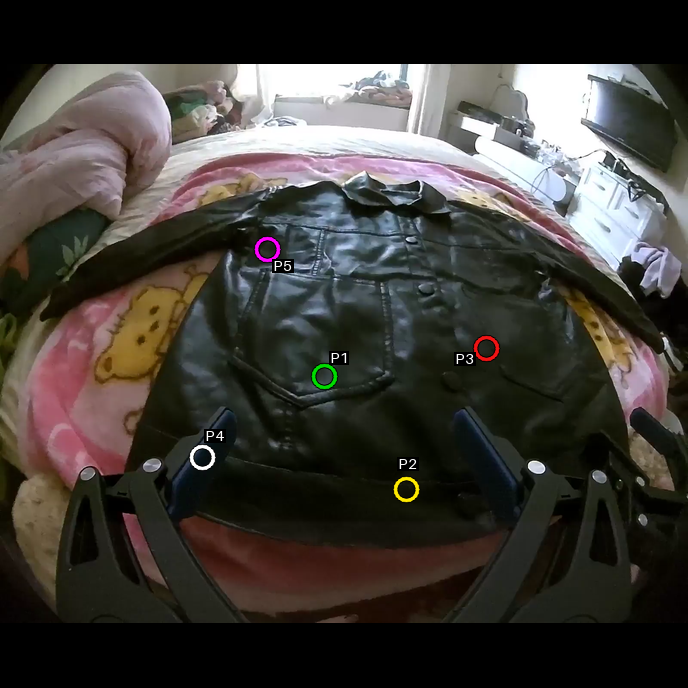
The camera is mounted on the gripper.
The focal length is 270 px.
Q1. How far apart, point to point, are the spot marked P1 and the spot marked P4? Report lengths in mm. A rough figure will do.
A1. 117

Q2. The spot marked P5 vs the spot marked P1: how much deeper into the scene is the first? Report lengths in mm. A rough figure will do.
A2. 114

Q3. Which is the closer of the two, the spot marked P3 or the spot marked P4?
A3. spot marked P4

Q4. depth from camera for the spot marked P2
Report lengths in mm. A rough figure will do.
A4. 137

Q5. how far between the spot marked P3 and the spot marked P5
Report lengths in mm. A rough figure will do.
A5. 266

